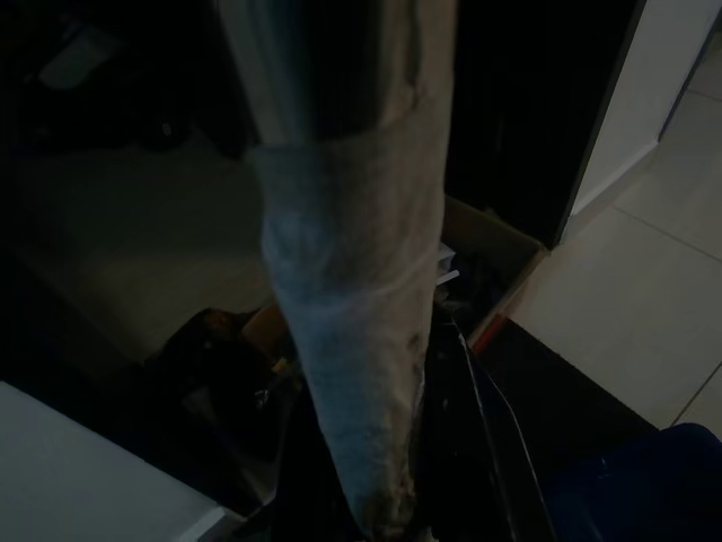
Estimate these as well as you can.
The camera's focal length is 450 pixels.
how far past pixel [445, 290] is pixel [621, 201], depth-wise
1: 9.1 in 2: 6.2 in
2
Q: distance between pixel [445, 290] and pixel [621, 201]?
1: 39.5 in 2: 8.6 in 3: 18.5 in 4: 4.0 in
3
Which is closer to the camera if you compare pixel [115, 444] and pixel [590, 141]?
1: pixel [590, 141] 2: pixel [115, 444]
2
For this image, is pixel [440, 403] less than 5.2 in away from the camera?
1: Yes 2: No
1
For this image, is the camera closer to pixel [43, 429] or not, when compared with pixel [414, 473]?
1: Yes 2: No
2
